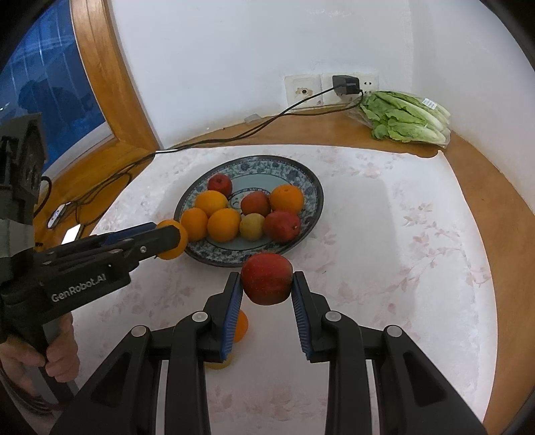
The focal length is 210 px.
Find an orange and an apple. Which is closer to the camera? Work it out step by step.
Orange: pixel (287, 197), depth ≈ 20.0 cm
Apple: pixel (266, 272), depth ≈ 10.9 cm
Comparison: 10.9 < 20.0
Closer: apple
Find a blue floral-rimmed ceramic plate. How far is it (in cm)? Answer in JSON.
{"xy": [255, 172], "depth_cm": 27.8}
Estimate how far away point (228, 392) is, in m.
0.12
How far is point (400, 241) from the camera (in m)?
0.18
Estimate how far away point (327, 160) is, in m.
0.29
